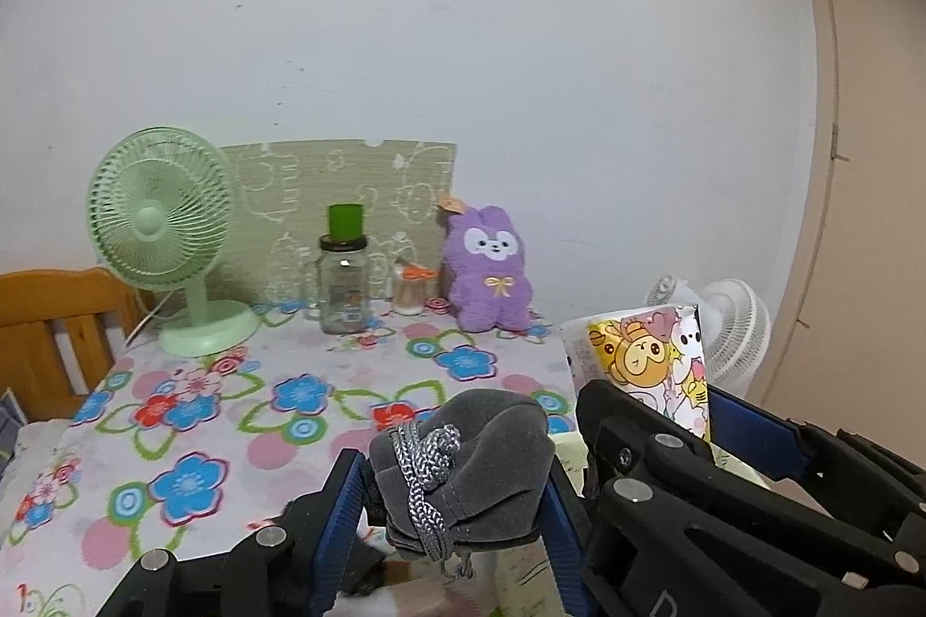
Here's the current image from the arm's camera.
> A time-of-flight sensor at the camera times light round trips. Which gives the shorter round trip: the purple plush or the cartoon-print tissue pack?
the cartoon-print tissue pack
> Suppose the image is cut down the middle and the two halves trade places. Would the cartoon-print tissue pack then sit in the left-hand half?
yes
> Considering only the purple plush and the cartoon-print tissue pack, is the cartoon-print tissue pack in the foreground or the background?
the foreground
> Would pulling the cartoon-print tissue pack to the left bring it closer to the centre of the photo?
yes
